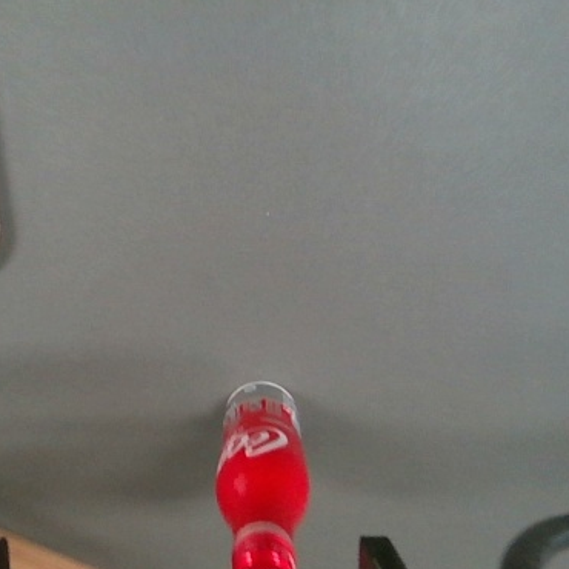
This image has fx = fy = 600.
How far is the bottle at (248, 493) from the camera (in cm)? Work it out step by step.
Real size ≈ 4.9 cm
Endpoints: (216, 493), (309, 493)
Size in the image = 309 - 216 = 93 px
Depth = focal length * real size / size in the image = 600 * 4.9 / 93 = 31.6 cm
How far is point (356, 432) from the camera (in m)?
0.419
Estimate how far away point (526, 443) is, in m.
0.416
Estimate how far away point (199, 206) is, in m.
0.385
